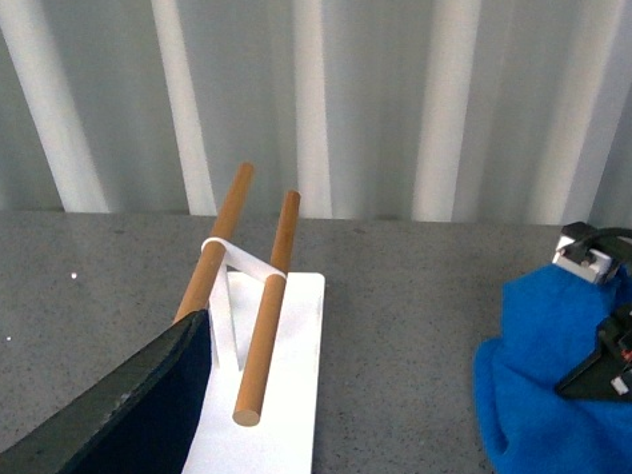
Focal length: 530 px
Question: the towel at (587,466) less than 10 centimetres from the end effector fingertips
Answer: no

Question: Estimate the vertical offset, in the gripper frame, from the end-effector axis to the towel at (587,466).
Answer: down: 25.3 centimetres

